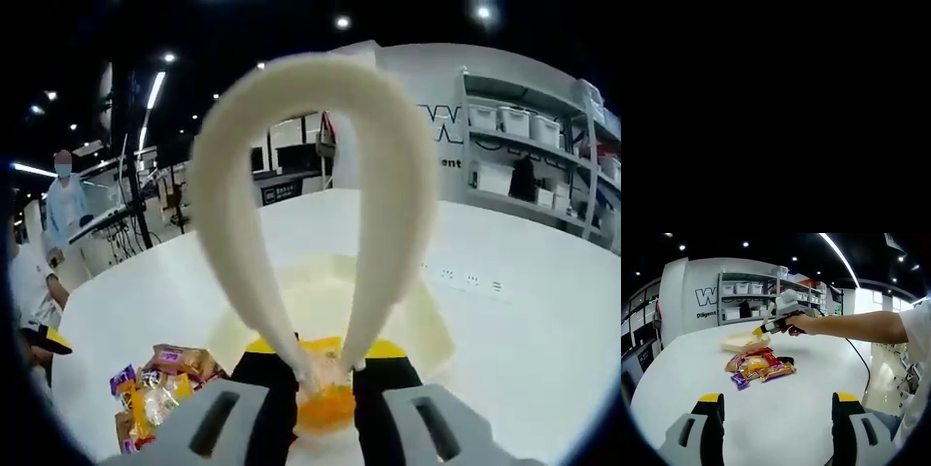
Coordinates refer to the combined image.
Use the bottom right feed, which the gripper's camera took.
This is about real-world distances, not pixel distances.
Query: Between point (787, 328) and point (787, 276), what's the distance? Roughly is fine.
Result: approximately 3007 millimeters
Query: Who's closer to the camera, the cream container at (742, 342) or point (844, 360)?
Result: point (844, 360)
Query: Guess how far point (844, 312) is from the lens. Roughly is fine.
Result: approximately 4050 millimeters
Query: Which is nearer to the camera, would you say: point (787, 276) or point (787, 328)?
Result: point (787, 328)
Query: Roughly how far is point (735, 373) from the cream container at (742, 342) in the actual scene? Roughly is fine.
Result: approximately 227 millimeters
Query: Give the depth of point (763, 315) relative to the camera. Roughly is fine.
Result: approximately 2687 millimeters
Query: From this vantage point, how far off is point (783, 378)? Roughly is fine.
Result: approximately 222 millimeters
